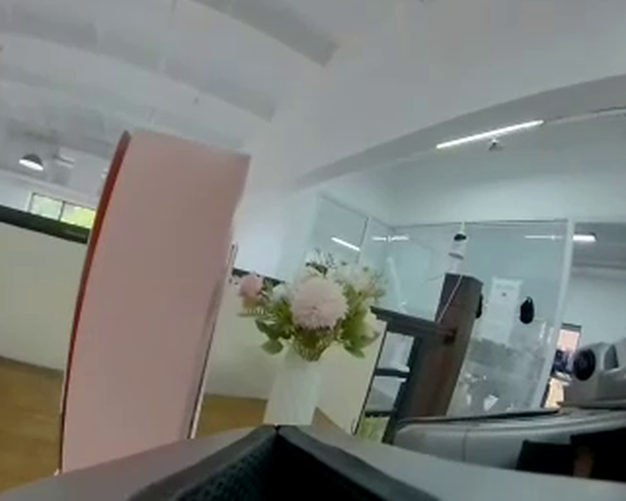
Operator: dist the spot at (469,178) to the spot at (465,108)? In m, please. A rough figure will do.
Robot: ~2.2 meters.
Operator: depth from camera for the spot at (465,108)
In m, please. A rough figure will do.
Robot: ~1.6 meters.
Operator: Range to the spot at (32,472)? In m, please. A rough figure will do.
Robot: ~0.2 meters.
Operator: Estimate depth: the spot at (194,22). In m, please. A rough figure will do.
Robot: ~2.6 meters.
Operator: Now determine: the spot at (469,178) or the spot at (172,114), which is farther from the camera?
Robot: The spot at (172,114).
